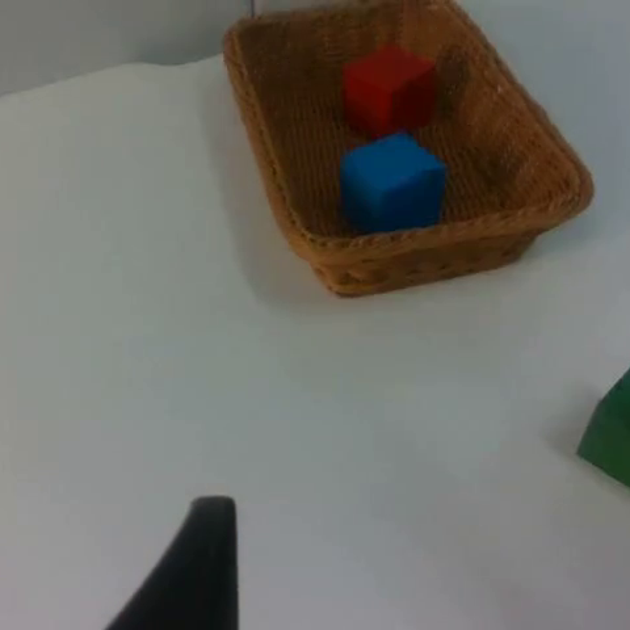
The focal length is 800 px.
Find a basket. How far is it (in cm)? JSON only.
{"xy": [418, 250], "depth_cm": 47.8}
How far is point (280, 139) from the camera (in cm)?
63.4
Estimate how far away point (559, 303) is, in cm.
51.9
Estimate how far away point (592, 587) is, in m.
0.40
